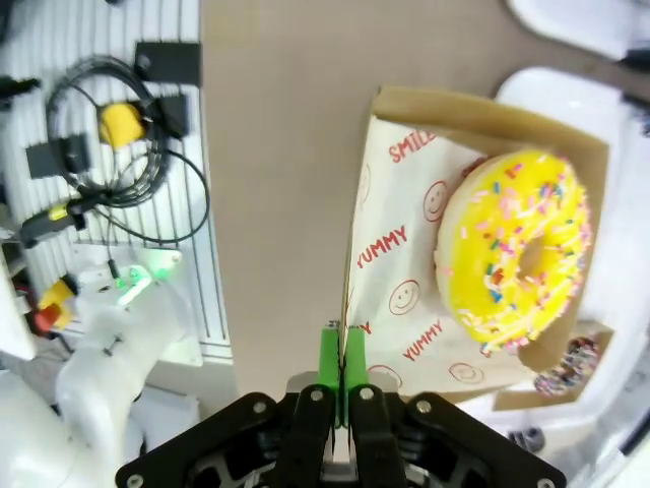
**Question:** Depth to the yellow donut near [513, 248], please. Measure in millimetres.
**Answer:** 137 millimetres.

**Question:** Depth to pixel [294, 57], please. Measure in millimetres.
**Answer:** 281 millimetres.

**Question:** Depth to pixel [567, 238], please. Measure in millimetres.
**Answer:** 144 millimetres.

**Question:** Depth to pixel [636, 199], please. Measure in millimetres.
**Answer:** 293 millimetres.

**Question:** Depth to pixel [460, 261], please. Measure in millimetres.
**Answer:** 140 millimetres.

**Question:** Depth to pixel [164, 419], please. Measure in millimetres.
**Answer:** 1632 millimetres.

